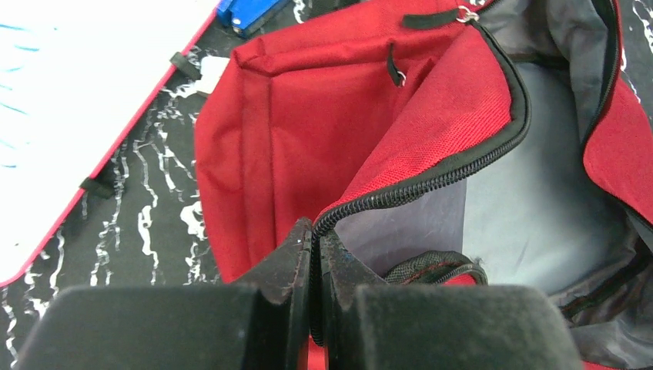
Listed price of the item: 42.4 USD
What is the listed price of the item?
The listed price of the item is 42.4 USD.
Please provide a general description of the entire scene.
An open red bag with a black zipper and a grey interior lies on a dark surface with white, marble-like veins. A white panel with a red edge is on the left, and part of a blue object is visible at the top. The dark fingers of a gripper extend into the view from the bottom.
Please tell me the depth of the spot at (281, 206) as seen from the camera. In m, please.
0.313 m
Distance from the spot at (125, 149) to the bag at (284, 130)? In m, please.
0.182 m
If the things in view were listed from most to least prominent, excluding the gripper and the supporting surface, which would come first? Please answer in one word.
Bag
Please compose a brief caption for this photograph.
A dark gripper reaches toward an open red bag on a marble-patterned surface.
